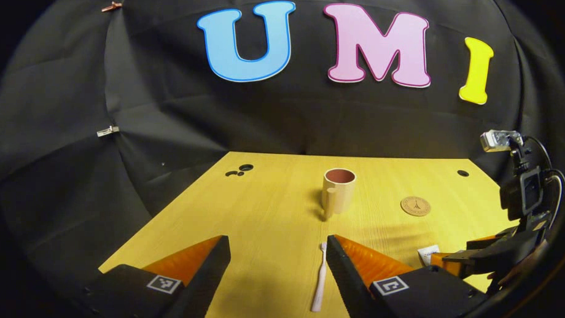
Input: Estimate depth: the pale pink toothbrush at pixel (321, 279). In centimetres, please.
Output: 28.3
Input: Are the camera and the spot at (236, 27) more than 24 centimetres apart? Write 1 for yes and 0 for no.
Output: 1
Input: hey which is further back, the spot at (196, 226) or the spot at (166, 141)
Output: spot at (166, 141)
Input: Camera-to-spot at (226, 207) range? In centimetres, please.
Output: 49.8
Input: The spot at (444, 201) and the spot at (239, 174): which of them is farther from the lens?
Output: spot at (239, 174)
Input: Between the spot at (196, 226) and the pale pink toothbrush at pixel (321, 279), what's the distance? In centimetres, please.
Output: 31.6
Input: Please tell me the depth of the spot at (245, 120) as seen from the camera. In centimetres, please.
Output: 69.8
